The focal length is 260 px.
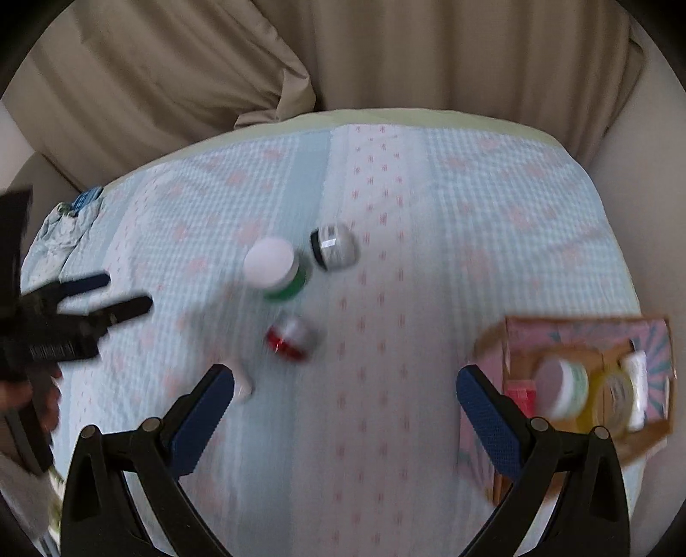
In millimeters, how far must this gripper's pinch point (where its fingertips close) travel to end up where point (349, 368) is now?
180

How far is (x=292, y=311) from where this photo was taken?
0.339m

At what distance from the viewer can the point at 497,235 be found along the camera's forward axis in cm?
33.5

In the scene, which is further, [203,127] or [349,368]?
[203,127]

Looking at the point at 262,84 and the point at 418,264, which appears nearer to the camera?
the point at 418,264

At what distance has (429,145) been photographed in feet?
1.417

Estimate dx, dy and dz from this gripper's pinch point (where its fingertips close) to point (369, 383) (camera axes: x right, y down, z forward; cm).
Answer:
(3.0, 7.2, 15.9)

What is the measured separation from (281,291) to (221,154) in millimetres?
438

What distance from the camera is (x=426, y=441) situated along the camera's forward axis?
249mm

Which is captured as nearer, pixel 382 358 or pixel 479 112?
pixel 382 358

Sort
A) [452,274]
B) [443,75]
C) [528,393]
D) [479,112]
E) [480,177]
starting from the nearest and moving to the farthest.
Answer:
[528,393]
[452,274]
[480,177]
[443,75]
[479,112]

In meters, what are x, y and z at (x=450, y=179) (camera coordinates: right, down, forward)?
(0.183, -0.185, 0.390)

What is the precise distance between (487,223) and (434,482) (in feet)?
1.179

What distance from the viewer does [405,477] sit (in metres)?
0.234

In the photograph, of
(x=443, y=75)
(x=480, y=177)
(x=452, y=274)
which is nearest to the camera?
(x=452, y=274)

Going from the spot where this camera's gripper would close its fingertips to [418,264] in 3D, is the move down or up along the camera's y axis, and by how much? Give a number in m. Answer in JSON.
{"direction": "up", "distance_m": 0.070}

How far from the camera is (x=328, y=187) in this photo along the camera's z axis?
0.420 meters

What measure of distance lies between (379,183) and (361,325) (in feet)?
0.782

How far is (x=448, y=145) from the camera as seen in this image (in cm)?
42.6

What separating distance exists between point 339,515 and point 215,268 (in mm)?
394

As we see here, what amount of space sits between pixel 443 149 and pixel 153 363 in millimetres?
639

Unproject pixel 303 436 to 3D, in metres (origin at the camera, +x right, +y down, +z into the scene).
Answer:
(-0.045, 0.173, 0.272)

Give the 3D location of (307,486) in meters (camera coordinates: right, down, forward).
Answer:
(-0.042, 0.232, 0.245)

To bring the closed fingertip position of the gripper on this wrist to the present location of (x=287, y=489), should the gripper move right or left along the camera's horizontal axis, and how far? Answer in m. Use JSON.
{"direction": "left", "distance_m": 0.067}

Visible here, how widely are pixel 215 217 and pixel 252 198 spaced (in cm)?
7.9

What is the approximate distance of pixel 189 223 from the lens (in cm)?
44.1

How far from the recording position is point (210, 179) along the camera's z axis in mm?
486
